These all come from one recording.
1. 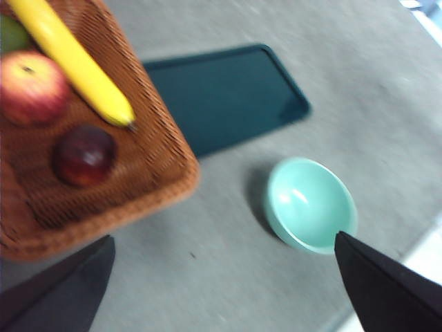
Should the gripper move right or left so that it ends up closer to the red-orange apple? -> left
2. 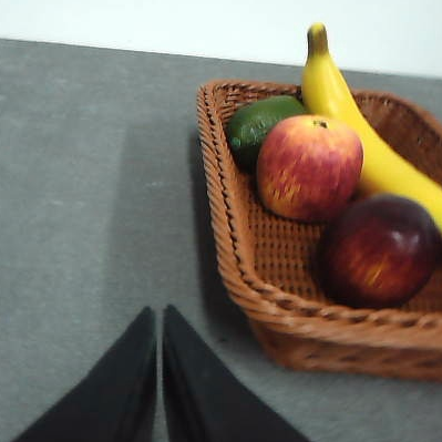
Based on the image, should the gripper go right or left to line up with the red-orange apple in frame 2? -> right
